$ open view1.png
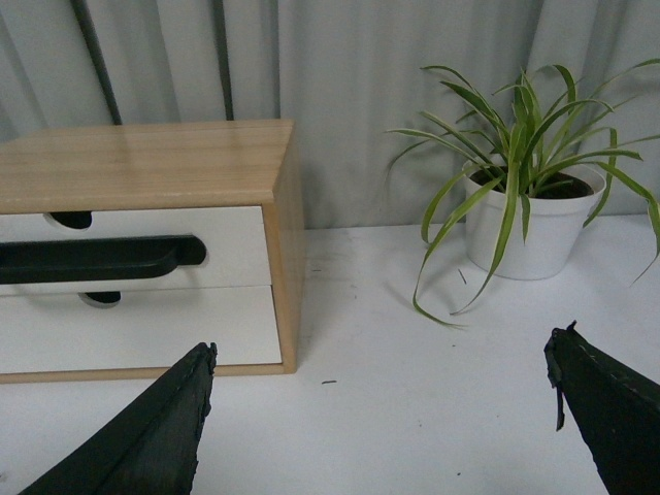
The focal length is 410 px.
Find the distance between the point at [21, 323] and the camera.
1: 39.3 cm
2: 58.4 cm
1: 39.3 cm

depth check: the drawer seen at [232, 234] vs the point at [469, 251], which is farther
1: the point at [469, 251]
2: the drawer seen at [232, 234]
1: the point at [469, 251]

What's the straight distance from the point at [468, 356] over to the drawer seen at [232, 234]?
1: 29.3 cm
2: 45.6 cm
1: 29.3 cm

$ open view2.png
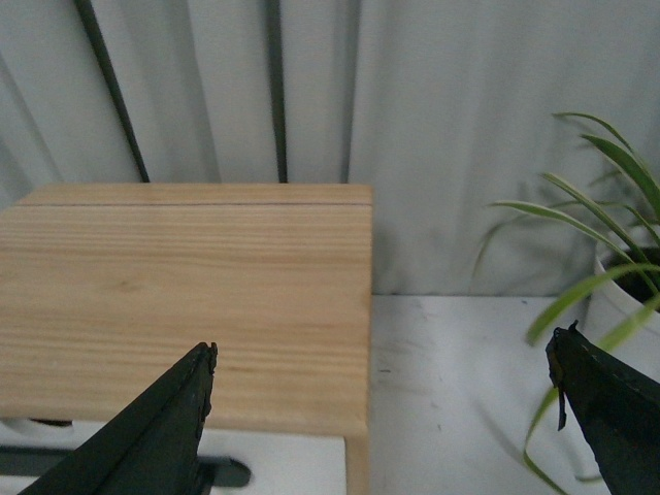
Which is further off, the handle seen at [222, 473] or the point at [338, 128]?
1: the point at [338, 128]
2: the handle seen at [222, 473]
1: the point at [338, 128]

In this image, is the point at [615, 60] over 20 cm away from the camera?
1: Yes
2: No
1: Yes

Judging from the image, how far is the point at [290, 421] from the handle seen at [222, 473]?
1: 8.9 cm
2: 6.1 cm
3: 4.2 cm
2: 6.1 cm

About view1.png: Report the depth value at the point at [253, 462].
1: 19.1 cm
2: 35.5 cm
2: 35.5 cm

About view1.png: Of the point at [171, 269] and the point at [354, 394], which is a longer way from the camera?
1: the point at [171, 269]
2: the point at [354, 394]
2: the point at [354, 394]

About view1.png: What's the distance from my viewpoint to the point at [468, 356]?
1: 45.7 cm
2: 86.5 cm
1: 45.7 cm

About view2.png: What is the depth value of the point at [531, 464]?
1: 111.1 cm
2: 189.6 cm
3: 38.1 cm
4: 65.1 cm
3: 38.1 cm

